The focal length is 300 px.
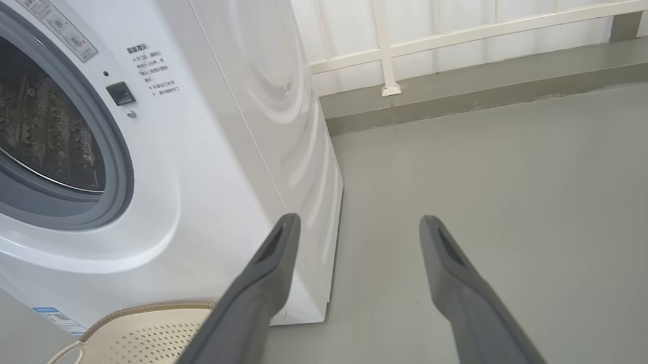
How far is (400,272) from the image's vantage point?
551 millimetres

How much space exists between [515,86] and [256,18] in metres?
0.817

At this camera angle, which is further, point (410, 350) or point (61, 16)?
point (410, 350)

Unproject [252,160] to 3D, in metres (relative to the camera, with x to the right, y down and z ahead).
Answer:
(-0.081, -0.026, 0.352)

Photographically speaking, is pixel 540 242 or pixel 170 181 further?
pixel 540 242

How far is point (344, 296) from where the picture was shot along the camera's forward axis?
1.808ft

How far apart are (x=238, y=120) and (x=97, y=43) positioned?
14.0 centimetres

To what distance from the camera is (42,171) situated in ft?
1.648

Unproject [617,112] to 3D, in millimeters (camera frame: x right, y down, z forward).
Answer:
(783, -184, 708)

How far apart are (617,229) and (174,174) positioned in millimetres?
697

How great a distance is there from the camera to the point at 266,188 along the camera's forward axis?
376mm

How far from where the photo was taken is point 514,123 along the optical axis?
0.813 metres

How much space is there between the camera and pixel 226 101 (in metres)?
0.317

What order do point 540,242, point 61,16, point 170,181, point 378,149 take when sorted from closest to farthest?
point 61,16 → point 170,181 → point 540,242 → point 378,149

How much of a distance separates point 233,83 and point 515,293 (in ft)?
1.666

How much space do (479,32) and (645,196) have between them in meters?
0.647

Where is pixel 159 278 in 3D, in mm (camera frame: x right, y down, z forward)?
(-244, 144, 469)

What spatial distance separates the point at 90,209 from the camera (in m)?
0.425

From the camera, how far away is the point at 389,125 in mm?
992

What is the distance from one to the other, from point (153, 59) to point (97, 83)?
89 mm

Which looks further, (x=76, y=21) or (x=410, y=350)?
(x=410, y=350)

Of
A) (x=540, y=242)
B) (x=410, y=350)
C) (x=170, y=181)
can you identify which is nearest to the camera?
(x=170, y=181)

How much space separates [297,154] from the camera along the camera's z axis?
1.601 ft
